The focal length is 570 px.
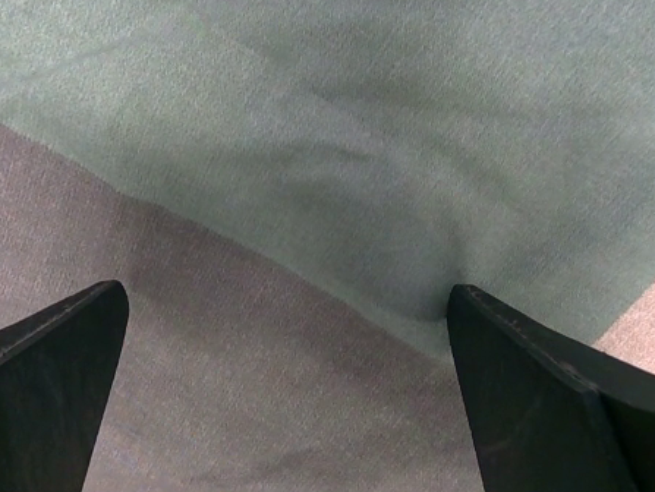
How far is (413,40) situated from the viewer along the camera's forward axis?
0.402ft

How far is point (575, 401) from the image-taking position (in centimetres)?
8.1

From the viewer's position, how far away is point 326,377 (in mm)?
160

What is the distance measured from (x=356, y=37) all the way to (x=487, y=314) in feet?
0.21

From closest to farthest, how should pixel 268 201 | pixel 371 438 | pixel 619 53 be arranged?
pixel 619 53 → pixel 268 201 → pixel 371 438

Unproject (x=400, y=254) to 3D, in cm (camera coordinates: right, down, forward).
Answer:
(1.8, 0.2, 14.3)

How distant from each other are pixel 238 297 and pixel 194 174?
35mm

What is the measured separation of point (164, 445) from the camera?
6.98 inches

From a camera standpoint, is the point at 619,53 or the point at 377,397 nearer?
the point at 619,53

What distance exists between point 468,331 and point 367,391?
0.04 metres

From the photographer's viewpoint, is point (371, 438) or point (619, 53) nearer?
point (619, 53)

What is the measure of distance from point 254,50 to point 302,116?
0.02 metres

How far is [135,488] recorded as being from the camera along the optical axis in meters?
0.19

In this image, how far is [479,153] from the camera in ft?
0.43

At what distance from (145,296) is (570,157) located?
11.3cm

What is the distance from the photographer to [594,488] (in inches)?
3.01

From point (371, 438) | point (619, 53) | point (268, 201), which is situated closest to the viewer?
point (619, 53)

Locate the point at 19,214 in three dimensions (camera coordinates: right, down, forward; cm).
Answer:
(-8.3, -0.8, 15.0)

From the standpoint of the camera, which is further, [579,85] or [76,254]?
[76,254]

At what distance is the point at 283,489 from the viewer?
0.18 meters

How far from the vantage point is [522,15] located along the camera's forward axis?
119 millimetres

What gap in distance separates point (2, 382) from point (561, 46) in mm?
123

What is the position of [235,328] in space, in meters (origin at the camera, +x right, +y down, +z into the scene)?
(-0.025, 0.023, 0.158)
